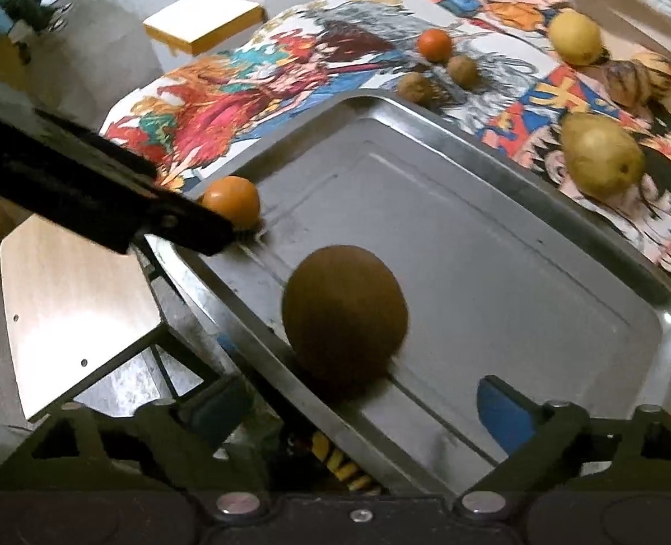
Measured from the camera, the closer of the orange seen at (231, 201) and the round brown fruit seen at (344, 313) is the round brown fruit.
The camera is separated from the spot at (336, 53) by 33.9 centimeters.
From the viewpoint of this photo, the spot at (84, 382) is 42.9 centimeters away.
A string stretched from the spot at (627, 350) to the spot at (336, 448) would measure 17.2 centimeters.
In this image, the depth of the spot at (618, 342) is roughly 19.9 centimeters.
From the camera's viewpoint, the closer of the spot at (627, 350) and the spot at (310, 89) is the spot at (627, 350).
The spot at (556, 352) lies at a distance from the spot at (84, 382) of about 48.9 centimeters.
